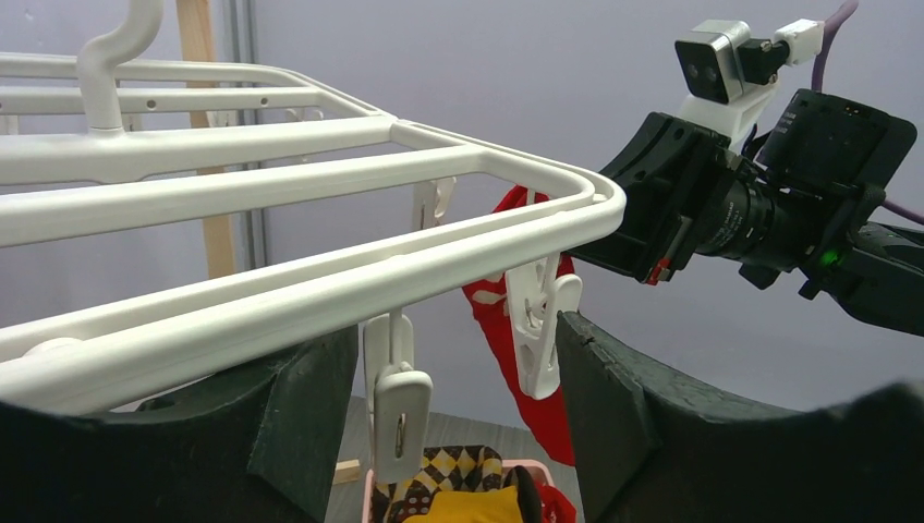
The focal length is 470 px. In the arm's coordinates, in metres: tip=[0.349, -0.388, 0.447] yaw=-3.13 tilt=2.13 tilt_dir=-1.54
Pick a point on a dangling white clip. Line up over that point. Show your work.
Dangling white clip: at (432, 191)
Going straight down, the gripper lands at: (453, 320)
Offset right in the image ≈ -0.013 m
Offset up in the image ≈ 0.105 m
Image right, in the arm's axes = (cos(yaw), sin(yaw)) = (cos(-3.13), sin(-3.13)) = (-1.000, -0.012)
Image up, in the arm's axes = (-sin(yaw), cos(yaw)) = (0.012, -1.000)
Move = offset right · image right + offset up · image up = -0.013 · (-1.000, -0.012) + 0.105 · (0.012, -1.000) = (0.014, -0.105) m
Target = tip + move = (0.349, -0.388) + (0.014, -0.105) = (0.363, -0.493) m
Length of the move = √(0.014² + (-0.105)²) = 0.106 m
Lined up already (within 0.02 m)? 0.106 ≥ 0.02, so no
